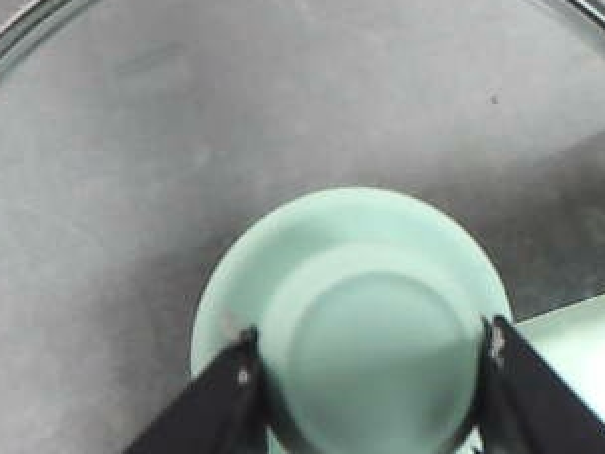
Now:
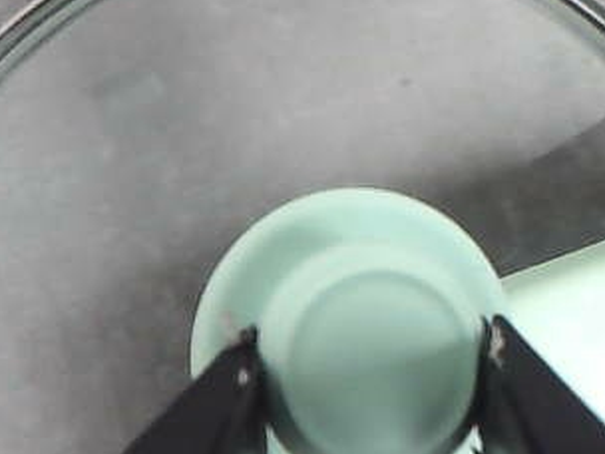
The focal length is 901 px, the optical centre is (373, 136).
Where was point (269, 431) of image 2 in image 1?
moved
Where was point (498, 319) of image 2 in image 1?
on the gripper
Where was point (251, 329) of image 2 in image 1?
on the gripper
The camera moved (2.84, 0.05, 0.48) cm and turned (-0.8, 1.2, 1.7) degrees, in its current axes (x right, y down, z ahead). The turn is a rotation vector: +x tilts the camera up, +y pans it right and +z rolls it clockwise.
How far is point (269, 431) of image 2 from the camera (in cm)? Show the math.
Same point in image 1: it moved, so can't triangulate
Depth by eye ≈ 11.5 cm
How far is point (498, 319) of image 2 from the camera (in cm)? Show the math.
Same point in image 1: it moves with the camera, so can't triangulate
Depth by eye ≈ 11.8 cm
